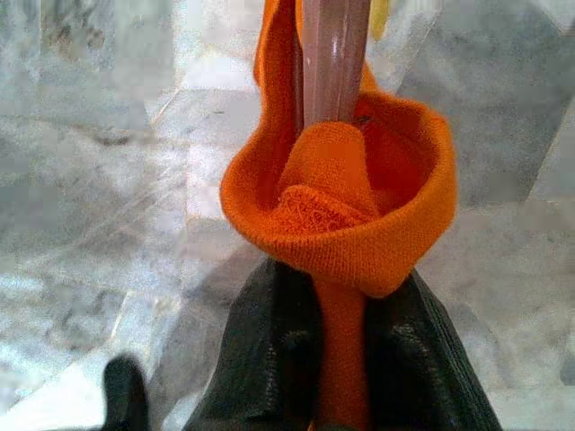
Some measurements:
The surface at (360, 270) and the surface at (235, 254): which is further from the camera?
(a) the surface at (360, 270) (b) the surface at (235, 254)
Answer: (b)
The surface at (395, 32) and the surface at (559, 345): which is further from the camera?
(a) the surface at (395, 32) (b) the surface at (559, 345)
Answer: (a)
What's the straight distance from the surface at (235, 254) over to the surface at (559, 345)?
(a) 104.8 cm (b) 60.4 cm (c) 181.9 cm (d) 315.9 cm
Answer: (b)
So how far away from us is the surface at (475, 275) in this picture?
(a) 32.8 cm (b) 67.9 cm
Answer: (b)
